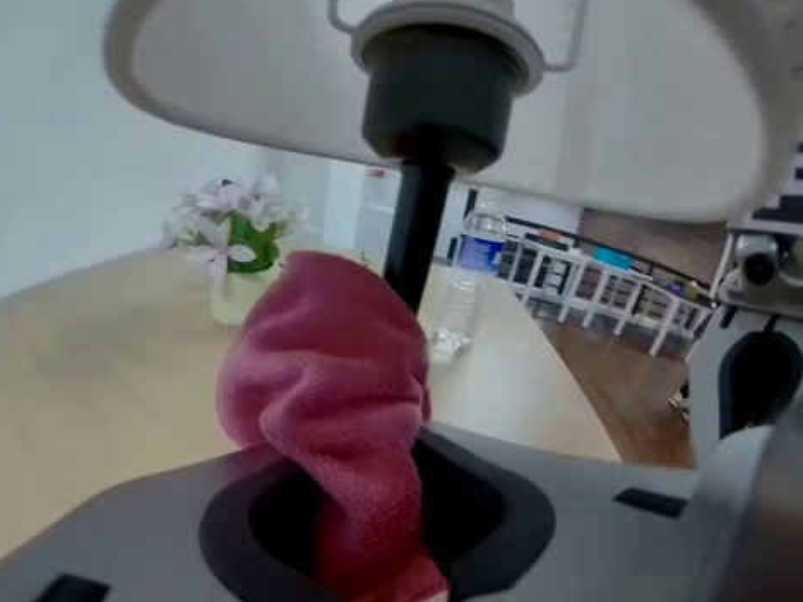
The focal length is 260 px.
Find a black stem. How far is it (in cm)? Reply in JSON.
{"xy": [416, 235], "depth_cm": 8.1}
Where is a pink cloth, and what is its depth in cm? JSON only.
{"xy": [329, 395], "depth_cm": 6.7}
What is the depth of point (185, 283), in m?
0.43
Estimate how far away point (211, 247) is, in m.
0.26
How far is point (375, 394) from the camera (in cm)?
7.1
